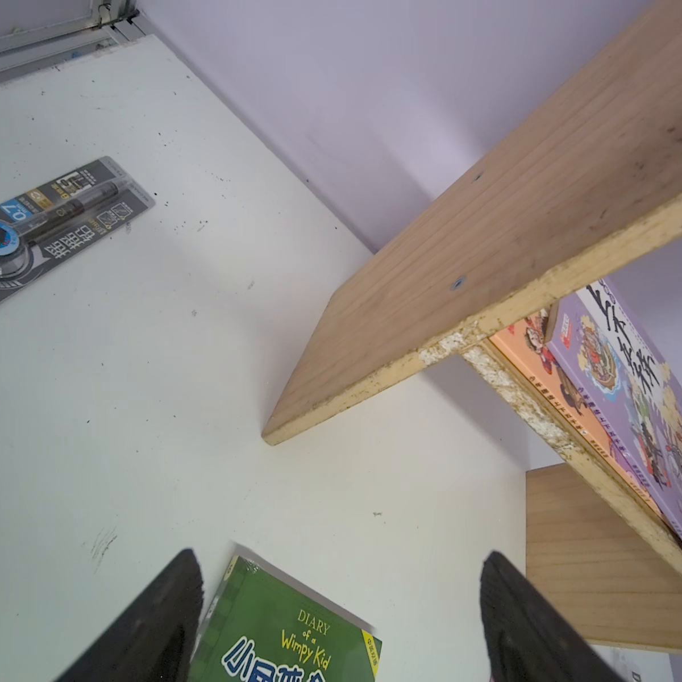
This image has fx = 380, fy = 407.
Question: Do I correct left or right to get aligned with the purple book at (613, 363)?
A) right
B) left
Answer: A

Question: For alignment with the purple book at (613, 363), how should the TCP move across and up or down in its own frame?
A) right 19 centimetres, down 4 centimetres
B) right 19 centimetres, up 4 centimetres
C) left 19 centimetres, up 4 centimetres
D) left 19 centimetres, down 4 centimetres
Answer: A

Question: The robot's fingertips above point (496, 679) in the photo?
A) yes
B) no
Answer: A

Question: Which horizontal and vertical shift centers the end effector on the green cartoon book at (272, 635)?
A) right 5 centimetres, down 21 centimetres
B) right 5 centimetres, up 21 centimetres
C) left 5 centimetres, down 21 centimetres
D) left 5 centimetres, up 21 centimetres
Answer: C

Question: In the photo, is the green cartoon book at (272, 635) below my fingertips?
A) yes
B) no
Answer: A

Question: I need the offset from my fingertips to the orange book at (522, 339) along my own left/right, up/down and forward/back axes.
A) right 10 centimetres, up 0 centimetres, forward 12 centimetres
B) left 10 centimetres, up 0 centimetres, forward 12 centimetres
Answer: A

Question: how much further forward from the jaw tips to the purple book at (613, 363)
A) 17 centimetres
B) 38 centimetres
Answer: A

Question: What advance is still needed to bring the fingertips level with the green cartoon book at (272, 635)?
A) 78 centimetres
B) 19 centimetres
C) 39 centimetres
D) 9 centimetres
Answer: D

